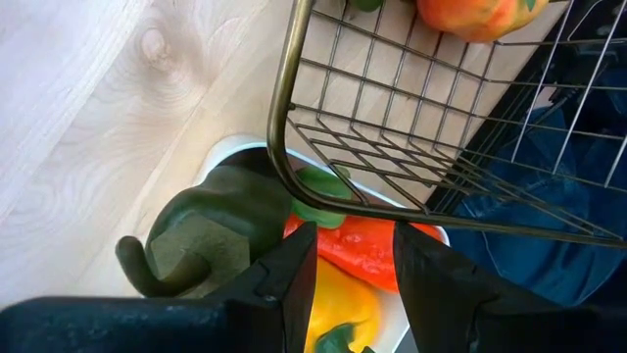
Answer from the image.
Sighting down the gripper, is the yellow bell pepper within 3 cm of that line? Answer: No.
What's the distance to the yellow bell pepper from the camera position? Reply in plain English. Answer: Close to 17.0 cm.
